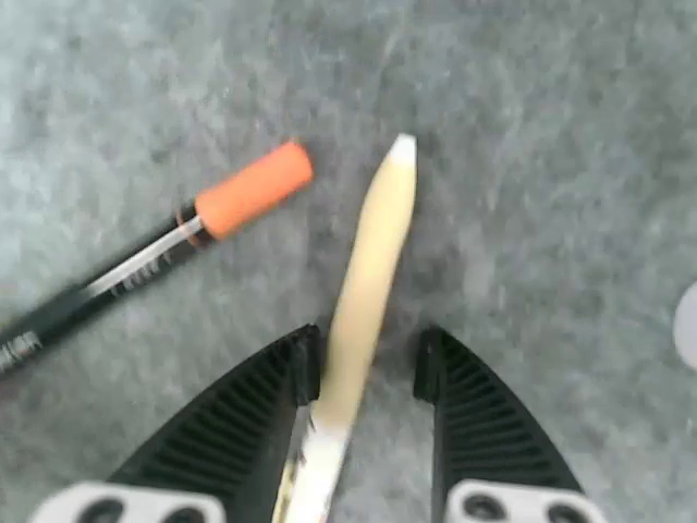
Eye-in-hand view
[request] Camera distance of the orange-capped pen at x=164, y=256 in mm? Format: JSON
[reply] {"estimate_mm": 121}
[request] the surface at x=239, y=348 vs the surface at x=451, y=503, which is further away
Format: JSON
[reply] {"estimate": "surface at x=239, y=348"}
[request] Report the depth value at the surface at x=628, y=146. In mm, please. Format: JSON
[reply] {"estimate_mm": 112}
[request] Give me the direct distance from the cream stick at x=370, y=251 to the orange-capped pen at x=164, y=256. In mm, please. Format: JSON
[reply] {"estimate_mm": 51}
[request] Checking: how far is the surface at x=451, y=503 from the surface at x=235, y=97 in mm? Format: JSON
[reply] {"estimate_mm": 94}
